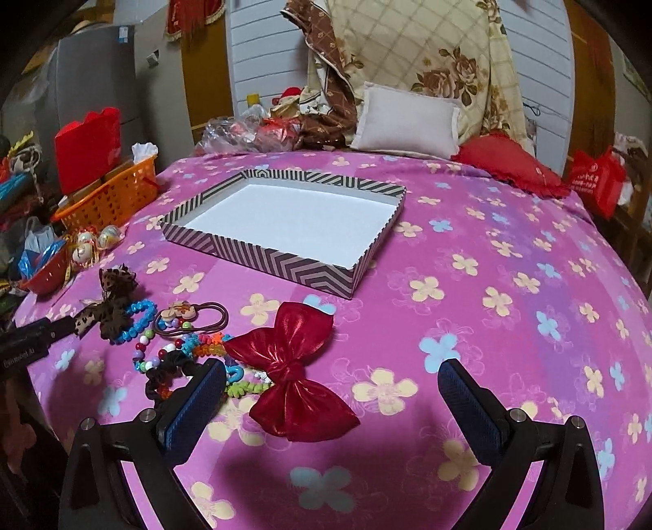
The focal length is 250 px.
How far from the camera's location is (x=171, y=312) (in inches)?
8.51

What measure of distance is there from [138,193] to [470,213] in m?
0.75

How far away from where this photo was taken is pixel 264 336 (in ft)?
0.61

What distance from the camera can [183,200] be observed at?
490 mm

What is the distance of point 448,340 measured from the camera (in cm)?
19.7

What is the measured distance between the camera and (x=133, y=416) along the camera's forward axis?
5.78 inches

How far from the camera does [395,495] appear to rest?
113 mm

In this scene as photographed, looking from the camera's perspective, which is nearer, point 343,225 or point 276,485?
point 276,485

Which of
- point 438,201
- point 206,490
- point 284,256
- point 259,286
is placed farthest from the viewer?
point 438,201

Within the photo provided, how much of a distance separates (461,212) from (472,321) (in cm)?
25.1

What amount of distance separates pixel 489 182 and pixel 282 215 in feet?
1.78

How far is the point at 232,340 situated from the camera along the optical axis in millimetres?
177

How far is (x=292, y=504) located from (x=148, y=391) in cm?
13.5

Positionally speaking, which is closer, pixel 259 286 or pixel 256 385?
pixel 256 385

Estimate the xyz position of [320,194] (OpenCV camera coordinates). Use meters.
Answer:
(-0.013, -0.166, 0.417)

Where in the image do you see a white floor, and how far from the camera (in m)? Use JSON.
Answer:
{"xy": [292, 216], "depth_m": 0.366}

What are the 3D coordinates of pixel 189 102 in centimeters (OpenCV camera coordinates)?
(-82.0, -111.3, 101.2)

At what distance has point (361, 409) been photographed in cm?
16.1
